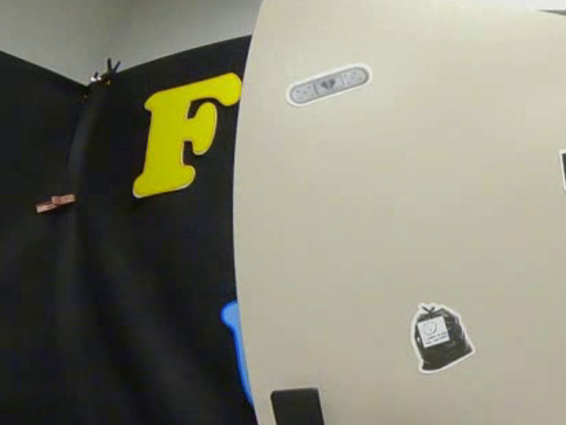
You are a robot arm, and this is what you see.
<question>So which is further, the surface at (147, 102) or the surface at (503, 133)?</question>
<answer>surface at (147, 102)</answer>
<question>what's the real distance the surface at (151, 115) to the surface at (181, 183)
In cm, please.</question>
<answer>24.6</answer>
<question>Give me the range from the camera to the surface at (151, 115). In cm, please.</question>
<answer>106.8</answer>
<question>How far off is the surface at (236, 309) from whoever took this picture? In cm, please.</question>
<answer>87.0</answer>
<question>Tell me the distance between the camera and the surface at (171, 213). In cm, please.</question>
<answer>97.2</answer>
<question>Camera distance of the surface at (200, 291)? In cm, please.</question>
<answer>90.6</answer>
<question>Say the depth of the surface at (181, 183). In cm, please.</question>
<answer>98.2</answer>
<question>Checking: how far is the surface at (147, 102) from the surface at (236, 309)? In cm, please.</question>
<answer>63.7</answer>
